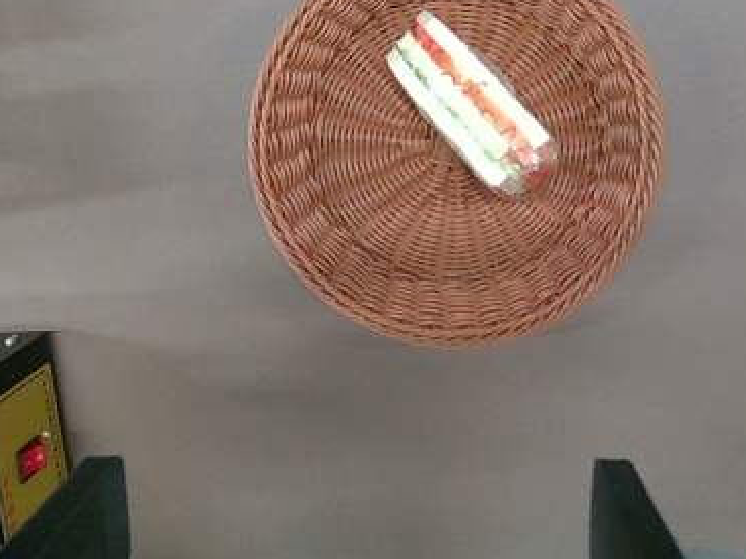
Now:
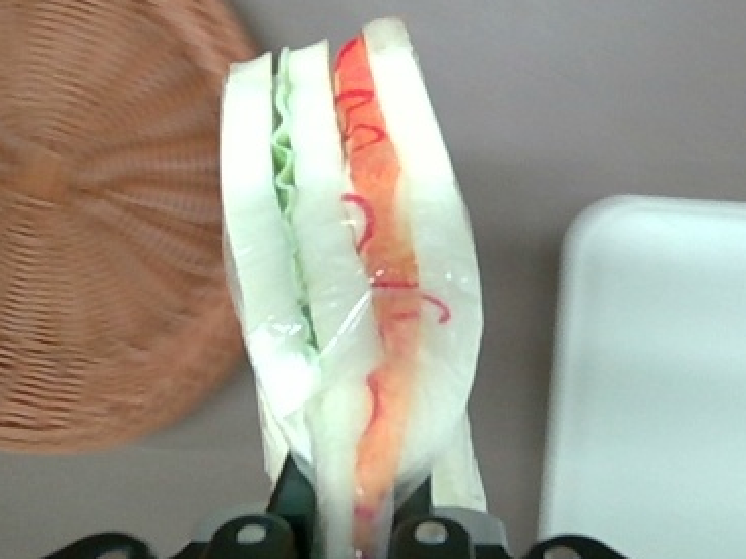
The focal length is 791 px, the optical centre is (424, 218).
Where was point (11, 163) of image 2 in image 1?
[420, 139]
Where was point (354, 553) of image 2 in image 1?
moved
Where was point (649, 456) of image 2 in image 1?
out of view
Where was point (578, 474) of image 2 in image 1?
out of view
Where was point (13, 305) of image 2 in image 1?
[432, 245]
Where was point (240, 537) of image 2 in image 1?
on the gripper
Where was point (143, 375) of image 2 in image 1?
[551, 272]
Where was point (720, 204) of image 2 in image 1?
out of view
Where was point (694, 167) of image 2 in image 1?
out of view
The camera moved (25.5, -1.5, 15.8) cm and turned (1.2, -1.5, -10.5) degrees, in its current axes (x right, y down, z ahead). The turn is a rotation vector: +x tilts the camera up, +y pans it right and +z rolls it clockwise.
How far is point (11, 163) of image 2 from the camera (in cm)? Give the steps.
In image 1: (420, 139)
Lens distortion: small
Corrected for the turn = (420, 139) rotated by (-1.2, 1.5, 10.5) degrees = (454, 158)
Shift in x = 454 − 11 = 443 px
Pixels from centre = 454 − 424 = 30 px
Depth = (focal length × move right − pixels from centre × move ahead) / shift = (791 × 25.5 − 30 × 15.8) / 443 = (20170.5 − 474) / 443 = 19696.5 / 443 = 44.5 cm
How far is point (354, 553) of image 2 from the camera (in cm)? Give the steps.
In image 1: it moved, so can't triangulate
Estimated depth ≈ 12.5 cm
